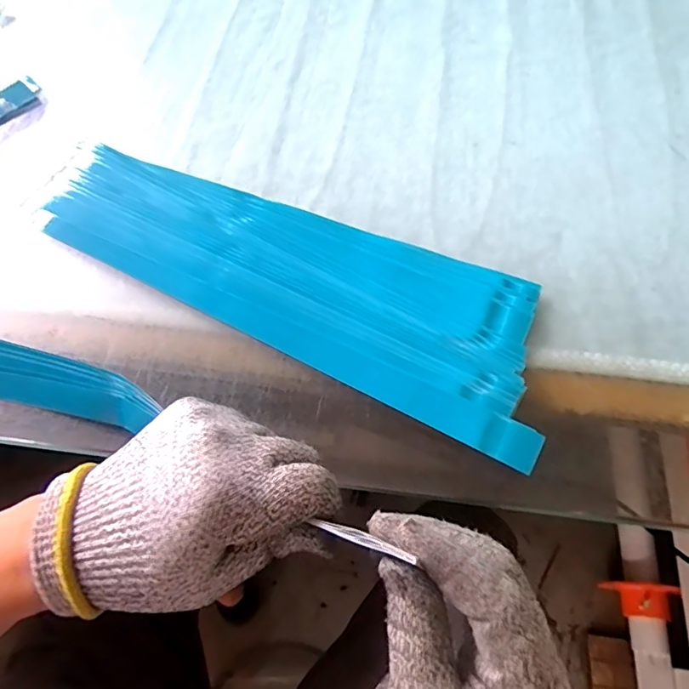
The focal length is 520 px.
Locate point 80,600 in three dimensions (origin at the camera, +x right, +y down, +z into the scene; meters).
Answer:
(-0.108, 0.104, 0.212)

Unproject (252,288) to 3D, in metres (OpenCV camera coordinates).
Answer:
(-0.064, -0.039, 0.361)

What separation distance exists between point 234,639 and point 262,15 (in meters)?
0.99

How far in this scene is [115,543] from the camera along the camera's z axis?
20.2 centimetres

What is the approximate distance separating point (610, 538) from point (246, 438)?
1.00m

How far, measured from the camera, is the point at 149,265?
0.38 meters

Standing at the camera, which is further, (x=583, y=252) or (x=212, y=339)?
(x=583, y=252)

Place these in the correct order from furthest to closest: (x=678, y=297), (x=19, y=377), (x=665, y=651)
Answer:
(x=665, y=651), (x=678, y=297), (x=19, y=377)

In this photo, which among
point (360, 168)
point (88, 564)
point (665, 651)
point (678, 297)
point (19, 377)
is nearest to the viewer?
point (88, 564)

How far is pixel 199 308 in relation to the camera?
36.0cm

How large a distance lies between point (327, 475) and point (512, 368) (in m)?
0.16

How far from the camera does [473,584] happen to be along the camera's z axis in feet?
0.60

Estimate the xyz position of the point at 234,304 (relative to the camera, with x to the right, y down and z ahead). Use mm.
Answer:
(-76, -28, 359)

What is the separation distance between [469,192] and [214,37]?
292mm

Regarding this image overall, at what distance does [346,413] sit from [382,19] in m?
0.41

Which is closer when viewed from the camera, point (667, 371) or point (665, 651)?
point (667, 371)

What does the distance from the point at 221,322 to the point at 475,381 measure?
173 millimetres

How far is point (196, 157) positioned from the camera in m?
0.42

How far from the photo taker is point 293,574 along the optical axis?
1.02 metres

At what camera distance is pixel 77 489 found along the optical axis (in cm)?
22.3

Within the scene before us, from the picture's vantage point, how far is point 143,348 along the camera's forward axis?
1.135ft

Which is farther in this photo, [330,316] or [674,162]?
[674,162]

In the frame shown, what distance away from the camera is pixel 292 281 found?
362 mm
